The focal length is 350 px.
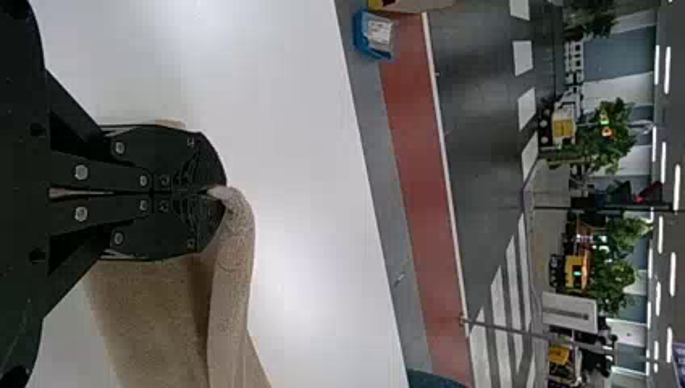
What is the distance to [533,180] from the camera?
6.907 meters

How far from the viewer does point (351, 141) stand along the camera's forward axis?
1.853 ft

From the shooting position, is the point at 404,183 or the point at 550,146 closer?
the point at 404,183

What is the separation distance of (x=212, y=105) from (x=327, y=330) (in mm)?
348

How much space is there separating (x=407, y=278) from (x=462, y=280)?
4.191 feet

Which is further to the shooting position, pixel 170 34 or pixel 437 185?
pixel 437 185

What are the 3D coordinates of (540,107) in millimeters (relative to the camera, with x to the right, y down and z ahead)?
(4622, -1990, 8121)

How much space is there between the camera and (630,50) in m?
11.933

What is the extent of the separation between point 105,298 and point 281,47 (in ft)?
1.120

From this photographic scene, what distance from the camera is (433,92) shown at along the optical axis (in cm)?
295.2

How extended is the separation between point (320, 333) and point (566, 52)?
1562.1cm

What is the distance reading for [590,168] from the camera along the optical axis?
7.590 metres

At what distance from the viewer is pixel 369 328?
0.603m

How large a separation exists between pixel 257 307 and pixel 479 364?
13.909ft

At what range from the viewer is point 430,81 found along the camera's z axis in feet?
9.482

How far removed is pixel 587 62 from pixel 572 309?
10.436 meters

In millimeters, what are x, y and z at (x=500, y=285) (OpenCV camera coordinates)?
(2149, 1267, 4756)

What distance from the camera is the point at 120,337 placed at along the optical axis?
0.288 metres

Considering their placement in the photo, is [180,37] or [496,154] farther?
[496,154]

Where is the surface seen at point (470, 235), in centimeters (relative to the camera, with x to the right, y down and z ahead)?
(137.8, 45.8, 375.4)

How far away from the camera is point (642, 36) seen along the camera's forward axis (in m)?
11.601

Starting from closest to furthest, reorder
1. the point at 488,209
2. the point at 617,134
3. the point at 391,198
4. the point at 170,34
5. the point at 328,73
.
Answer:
the point at 170,34
the point at 328,73
the point at 391,198
the point at 488,209
the point at 617,134

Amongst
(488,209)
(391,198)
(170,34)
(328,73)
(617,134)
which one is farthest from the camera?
(617,134)
